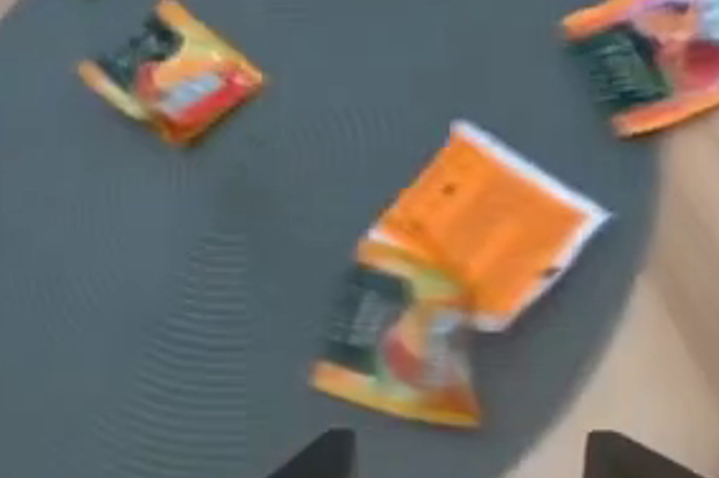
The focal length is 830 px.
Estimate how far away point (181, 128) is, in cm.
38.8
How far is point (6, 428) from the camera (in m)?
0.378
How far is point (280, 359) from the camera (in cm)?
35.0
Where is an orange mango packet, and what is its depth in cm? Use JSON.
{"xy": [395, 367], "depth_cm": 33.0}
